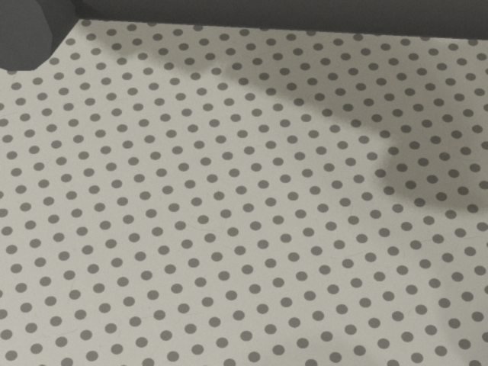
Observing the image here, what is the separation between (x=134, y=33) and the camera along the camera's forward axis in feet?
3.308

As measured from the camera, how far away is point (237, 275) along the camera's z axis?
34.06 inches

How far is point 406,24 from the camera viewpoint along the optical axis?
0.568 m

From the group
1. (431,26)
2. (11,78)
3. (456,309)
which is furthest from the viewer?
(11,78)

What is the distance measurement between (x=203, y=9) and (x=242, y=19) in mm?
18

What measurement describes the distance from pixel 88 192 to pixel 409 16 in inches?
15.85

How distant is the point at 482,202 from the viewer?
0.901 m

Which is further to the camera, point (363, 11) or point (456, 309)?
point (456, 309)

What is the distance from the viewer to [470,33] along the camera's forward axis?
565 millimetres

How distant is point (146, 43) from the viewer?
1001 mm

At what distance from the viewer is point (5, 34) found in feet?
2.011

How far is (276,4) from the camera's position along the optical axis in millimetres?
576

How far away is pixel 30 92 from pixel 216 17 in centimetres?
40.7

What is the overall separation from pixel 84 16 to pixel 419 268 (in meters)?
0.347

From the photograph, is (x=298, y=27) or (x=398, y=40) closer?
(x=298, y=27)

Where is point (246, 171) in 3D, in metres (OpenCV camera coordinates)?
(0.002, -0.008, 0.921)

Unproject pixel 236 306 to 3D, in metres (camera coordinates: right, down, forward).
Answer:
(-0.005, 0.082, 0.850)

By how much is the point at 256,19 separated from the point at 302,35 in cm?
42.1

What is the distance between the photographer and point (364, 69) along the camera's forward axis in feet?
3.219

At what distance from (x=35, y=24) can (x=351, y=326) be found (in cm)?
34.0

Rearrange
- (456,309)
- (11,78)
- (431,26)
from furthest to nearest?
(11,78)
(456,309)
(431,26)

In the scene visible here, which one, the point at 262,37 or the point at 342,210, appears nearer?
the point at 342,210

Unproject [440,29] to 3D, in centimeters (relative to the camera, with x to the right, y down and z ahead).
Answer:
(8.7, -6.8, 56.7)
